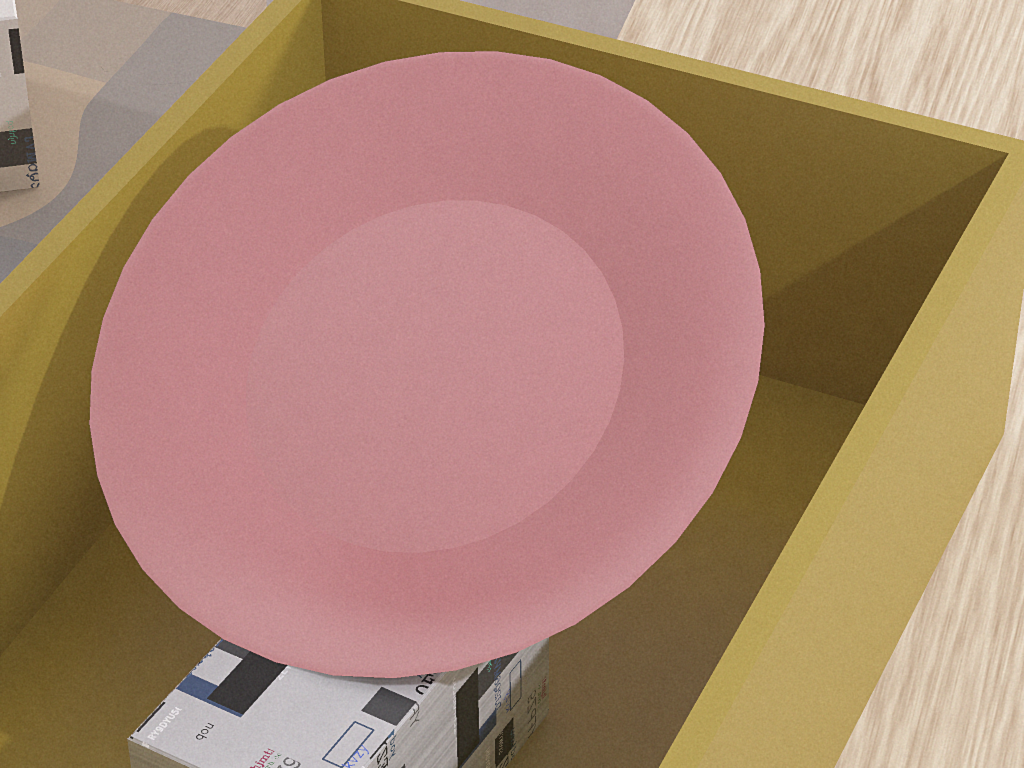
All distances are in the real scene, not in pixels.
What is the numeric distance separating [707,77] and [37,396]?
23.9 cm

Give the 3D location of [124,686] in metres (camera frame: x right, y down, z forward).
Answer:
(-0.119, 0.093, 0.901)

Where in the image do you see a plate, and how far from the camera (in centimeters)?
(426,364), 85.9 centimeters

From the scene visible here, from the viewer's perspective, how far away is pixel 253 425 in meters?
0.865

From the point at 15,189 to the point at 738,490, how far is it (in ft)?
1.031

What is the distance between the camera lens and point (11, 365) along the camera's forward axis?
868 mm

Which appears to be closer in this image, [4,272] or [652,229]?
[652,229]

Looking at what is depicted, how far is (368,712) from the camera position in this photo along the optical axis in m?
0.797

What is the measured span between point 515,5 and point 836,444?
0.618 m

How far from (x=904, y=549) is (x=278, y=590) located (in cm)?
19.4

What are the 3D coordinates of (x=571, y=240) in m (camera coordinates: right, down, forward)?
(0.018, -0.042, 0.866)

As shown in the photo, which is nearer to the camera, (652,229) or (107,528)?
(652,229)

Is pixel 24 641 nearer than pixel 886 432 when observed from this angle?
No

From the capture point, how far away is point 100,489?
37.18 inches

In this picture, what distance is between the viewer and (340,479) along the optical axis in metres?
0.849

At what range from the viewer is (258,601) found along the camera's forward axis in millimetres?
826

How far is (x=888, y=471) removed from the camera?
83.3 centimetres

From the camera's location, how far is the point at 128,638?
917mm
